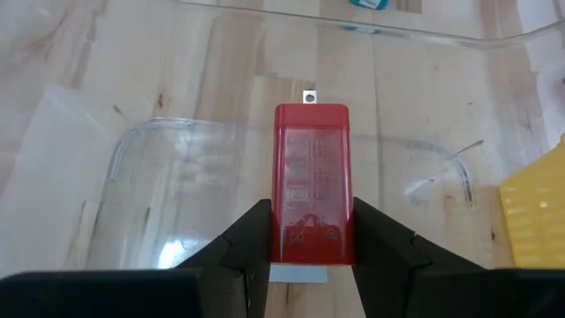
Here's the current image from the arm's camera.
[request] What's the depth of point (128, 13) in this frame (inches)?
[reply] Around 8.3in.
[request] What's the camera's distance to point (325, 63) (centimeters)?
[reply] Close to 21.7cm.
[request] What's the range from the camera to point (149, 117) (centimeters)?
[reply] It's about 18.6cm away.
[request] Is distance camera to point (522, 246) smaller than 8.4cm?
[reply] no
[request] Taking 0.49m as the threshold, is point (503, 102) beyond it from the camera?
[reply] no
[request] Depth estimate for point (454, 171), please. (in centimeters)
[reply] Maybe 19.9cm.
